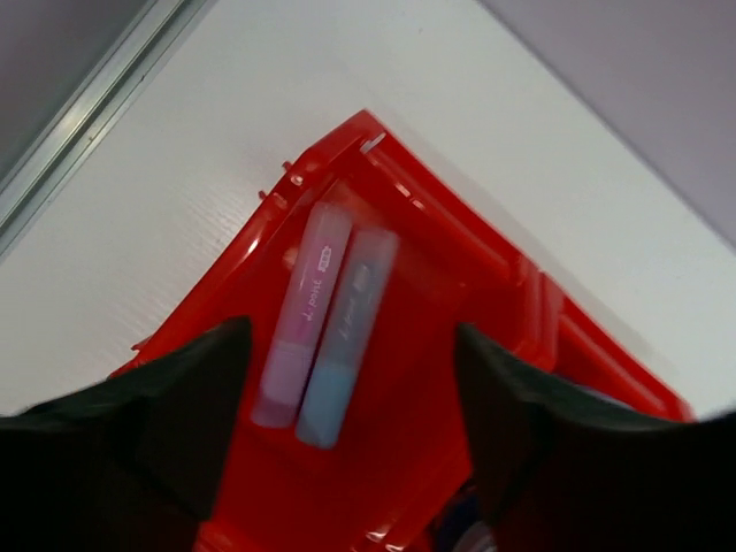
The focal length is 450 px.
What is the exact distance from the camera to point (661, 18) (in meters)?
0.19

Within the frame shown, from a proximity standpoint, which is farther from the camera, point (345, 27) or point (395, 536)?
point (345, 27)

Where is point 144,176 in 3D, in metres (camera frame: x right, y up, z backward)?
(-0.116, 0.054, -0.232)

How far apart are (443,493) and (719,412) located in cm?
22.2

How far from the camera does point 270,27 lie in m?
0.23

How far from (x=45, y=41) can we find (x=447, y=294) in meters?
0.24

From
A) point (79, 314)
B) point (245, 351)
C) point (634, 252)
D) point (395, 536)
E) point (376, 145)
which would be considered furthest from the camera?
point (634, 252)

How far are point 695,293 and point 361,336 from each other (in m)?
0.21

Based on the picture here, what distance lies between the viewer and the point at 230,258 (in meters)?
0.17

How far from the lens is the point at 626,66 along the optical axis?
219mm

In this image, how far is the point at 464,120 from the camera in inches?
9.91

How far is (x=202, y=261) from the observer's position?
0.782 ft

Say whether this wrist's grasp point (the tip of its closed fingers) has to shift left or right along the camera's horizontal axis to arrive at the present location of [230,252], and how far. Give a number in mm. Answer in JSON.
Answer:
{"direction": "left", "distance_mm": 45}

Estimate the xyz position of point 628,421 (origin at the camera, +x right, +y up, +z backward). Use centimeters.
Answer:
(3.9, -2.1, -6.7)

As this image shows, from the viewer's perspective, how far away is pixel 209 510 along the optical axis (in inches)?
4.60

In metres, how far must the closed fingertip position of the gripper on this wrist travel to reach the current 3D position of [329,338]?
0.09

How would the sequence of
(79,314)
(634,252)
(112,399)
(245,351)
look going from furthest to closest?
(634,252) → (79,314) → (245,351) → (112,399)

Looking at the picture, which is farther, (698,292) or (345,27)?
(698,292)

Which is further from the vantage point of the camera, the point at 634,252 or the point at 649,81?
the point at 634,252

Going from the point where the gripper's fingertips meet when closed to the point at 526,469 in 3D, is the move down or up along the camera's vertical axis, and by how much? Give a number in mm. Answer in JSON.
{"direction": "down", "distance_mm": 18}

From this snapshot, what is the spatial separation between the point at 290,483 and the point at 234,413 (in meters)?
0.11

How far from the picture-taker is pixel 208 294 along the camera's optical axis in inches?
6.60

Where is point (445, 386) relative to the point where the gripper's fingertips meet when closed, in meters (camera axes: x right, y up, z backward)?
(0.042, -0.033, -0.063)

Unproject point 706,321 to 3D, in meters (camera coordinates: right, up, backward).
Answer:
(0.213, -0.026, -0.281)

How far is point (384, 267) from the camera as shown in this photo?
237 mm

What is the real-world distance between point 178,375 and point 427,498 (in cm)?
12.6

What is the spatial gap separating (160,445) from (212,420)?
0.03m
